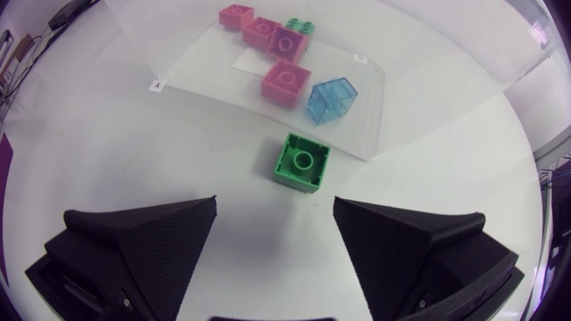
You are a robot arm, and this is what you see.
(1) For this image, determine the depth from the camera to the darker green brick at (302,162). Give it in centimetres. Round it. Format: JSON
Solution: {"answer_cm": 14}
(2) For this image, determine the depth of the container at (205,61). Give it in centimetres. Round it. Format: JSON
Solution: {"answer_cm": 19}
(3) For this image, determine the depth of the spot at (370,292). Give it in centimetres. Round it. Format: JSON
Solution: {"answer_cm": 6}
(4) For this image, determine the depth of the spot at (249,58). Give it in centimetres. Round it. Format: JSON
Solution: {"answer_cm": 20}
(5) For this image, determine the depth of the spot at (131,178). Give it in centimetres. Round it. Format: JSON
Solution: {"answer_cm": 14}
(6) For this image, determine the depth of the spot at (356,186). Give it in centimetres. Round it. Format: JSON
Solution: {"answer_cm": 15}
